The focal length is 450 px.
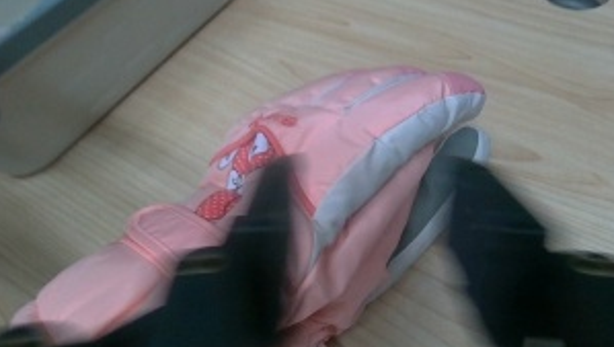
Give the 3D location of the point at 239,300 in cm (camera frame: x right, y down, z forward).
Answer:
(-1.1, 2.1, 7.3)

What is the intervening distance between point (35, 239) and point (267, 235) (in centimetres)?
25.4

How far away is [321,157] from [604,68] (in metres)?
0.232

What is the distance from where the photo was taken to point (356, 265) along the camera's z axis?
0.163 metres

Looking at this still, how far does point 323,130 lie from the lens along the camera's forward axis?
173 millimetres

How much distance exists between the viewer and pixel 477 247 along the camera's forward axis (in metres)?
0.080

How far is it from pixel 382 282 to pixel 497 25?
0.734ft

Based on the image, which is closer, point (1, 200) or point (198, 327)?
point (198, 327)

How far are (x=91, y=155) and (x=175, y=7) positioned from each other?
0.125 meters

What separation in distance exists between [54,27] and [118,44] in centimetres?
4.8

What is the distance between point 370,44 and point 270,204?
10.42 inches

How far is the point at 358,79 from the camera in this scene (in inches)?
7.65

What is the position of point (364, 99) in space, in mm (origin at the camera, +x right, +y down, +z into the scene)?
(23, -30, 180)

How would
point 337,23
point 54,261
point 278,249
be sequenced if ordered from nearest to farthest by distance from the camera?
point 278,249
point 54,261
point 337,23

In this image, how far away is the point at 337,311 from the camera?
17.1 cm

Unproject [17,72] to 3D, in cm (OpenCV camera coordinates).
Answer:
(-16.6, -5.8, 26.2)

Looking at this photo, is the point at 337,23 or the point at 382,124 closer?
the point at 382,124

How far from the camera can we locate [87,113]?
31.5cm

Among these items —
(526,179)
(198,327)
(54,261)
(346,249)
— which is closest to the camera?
(198,327)

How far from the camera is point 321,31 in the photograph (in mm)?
347

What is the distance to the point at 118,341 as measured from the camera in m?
0.069

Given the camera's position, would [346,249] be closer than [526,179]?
Yes

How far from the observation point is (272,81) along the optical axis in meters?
0.325
